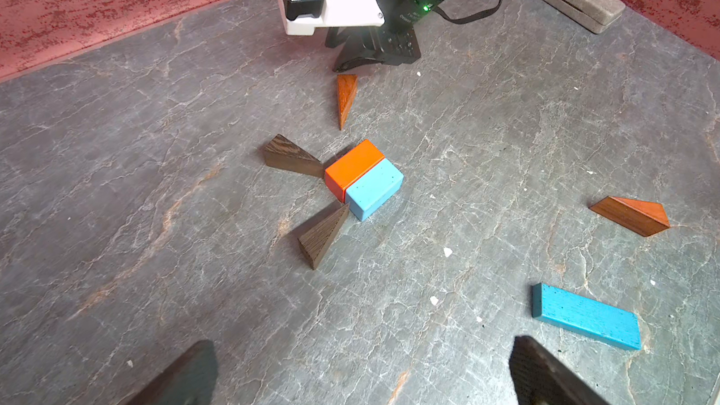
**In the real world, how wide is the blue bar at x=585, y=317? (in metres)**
~0.033 m

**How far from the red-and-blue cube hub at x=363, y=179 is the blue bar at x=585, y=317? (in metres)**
~0.238 m

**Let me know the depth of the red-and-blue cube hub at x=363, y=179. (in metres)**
~0.306 m

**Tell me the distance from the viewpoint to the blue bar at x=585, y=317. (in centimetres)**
~27.6 cm

